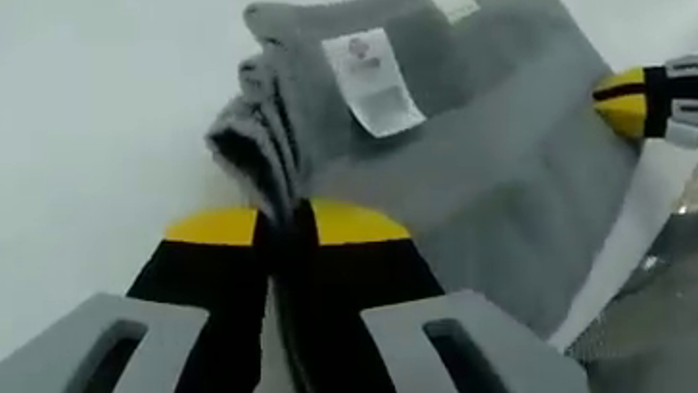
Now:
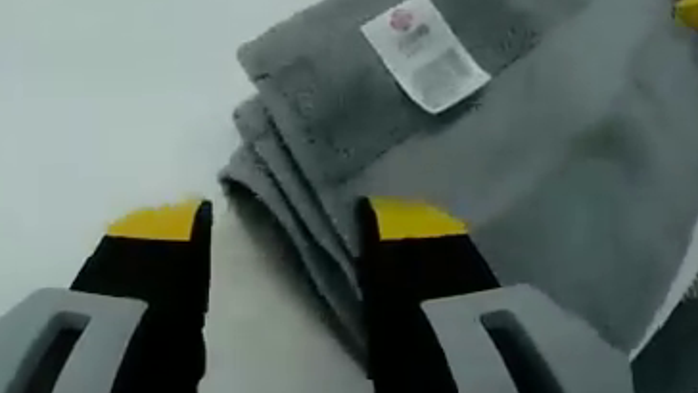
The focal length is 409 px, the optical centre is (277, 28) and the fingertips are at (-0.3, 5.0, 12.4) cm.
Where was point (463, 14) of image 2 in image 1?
[411, 58]
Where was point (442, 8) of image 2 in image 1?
[395, 47]
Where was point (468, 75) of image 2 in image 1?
[407, 113]
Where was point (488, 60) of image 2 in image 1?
[425, 104]
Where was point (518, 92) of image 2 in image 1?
[446, 139]
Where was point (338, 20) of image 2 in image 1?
[308, 28]
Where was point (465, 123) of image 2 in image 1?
[396, 155]
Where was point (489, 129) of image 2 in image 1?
[416, 164]
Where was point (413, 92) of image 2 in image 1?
[360, 115]
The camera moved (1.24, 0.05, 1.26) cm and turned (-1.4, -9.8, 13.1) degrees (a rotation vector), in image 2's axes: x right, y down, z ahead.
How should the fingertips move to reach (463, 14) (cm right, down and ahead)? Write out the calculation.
In image 1: (411, 58)
Lens distortion: too large to triangulate
Depth ≈ 14.7 cm
Right of the camera ≈ 7.2 cm
Down from the camera ≈ -0.5 cm
From the fingertips = (right, down, depth) - fingertips = (7.2, -0.5, 14.7) - (-0.3, 5.0, 12.4) = (7.5, -5.5, 2.3) cm
If I closed now, would that point be between the fingertips? no
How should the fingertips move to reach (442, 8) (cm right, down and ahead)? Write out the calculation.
In image 1: (395, 47)
Lens distortion: too large to triangulate
Depth ≈ 14.8 cm
Right of the camera ≈ 6.3 cm
Down from the camera ≈ -0.8 cm
From the fingertips = (right, down, depth) - fingertips = (6.3, -0.8, 14.8) - (-0.3, 5.0, 12.4) = (6.6, -5.8, 2.4) cm
If I closed now, would that point be between the fingertips? no
